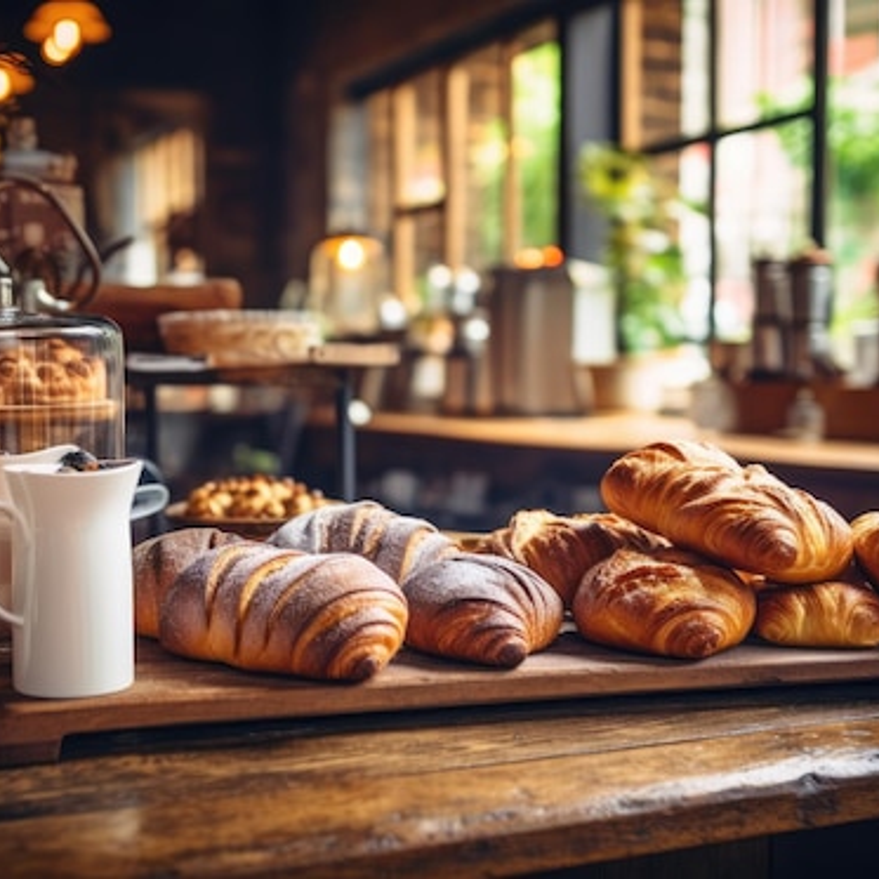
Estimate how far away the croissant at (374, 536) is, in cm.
129.7
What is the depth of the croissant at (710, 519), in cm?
121.2
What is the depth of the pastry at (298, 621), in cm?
108.8
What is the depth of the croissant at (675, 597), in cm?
117.1
